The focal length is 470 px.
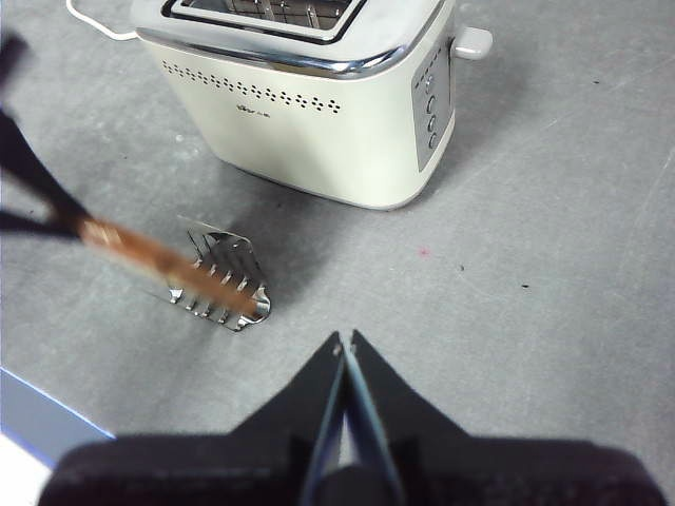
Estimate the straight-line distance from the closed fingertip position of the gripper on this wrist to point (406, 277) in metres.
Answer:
0.306

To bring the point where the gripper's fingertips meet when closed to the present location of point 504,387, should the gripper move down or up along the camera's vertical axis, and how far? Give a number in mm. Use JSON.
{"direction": "down", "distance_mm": 74}

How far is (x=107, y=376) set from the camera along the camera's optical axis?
16.97 inches

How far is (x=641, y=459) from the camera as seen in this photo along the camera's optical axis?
1.069ft

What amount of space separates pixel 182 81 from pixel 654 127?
432mm

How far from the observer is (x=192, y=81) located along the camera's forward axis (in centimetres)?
39.1

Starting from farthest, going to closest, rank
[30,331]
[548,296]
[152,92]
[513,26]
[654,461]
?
1. [152,92]
2. [513,26]
3. [30,331]
4. [548,296]
5. [654,461]

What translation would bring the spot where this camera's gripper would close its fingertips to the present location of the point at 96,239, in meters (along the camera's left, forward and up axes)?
(0.165, 0.191, 0.037)

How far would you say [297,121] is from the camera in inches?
14.54

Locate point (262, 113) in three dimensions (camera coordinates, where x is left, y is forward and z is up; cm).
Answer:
(6.7, 38.1, 11.1)

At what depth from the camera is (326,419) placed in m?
0.087

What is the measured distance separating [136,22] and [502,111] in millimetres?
350

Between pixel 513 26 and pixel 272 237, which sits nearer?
pixel 272 237

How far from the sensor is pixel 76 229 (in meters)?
0.315

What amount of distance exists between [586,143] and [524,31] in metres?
0.176

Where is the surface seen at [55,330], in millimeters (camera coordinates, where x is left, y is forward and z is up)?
(282, 464, -77)

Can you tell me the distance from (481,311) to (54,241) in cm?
45.1

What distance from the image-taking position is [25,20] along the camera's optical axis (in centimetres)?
76.5

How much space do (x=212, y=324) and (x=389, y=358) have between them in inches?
6.55

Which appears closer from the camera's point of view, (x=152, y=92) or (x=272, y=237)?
(x=272, y=237)

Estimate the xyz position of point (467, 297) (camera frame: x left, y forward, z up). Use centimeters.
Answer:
(-10.4, 40.5, -4.0)

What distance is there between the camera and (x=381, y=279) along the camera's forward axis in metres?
0.428

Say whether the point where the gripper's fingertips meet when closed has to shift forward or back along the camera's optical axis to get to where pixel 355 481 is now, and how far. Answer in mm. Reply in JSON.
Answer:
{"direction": "back", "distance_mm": 53}

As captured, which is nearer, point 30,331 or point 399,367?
point 399,367

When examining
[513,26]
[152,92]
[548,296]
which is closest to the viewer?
[548,296]

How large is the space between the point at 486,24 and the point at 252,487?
614mm

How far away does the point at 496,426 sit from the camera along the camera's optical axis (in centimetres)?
35.3
